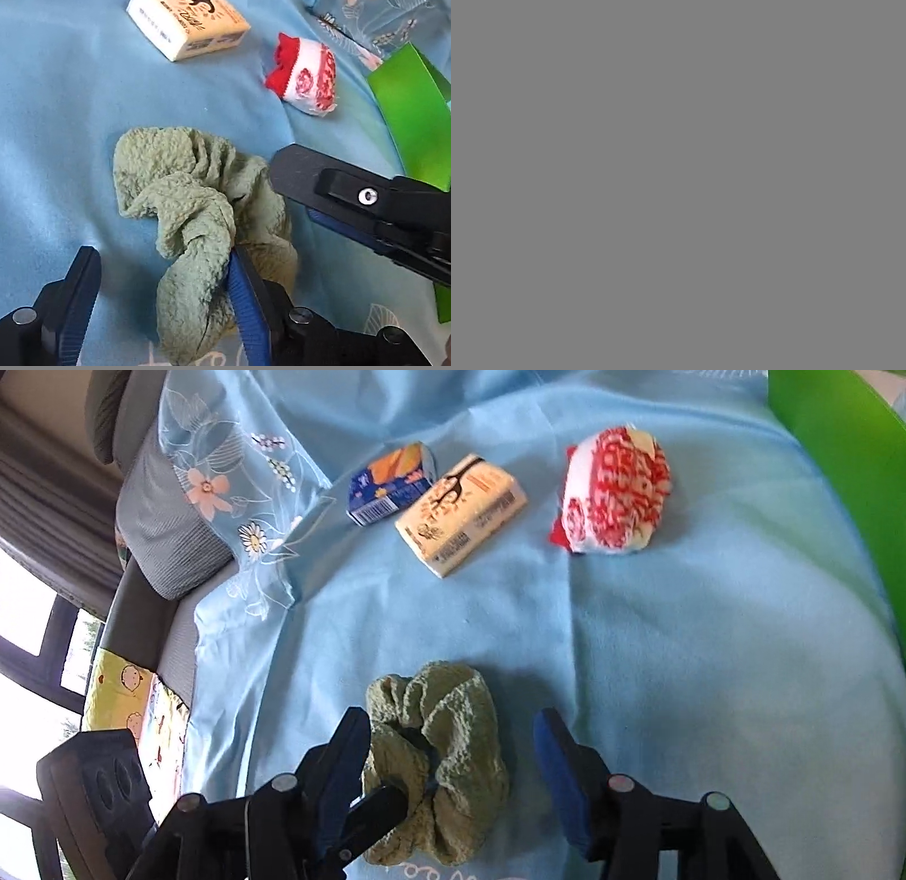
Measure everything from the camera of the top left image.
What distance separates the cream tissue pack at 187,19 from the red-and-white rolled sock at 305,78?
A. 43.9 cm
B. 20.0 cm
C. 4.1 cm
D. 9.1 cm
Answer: D
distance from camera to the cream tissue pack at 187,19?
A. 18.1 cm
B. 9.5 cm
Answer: A
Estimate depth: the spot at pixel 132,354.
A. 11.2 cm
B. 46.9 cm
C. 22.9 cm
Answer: A
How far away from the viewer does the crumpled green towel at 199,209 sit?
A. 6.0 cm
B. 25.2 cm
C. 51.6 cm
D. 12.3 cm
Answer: D
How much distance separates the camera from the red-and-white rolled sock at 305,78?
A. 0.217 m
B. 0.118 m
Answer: A
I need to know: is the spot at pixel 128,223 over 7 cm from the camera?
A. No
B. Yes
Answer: B
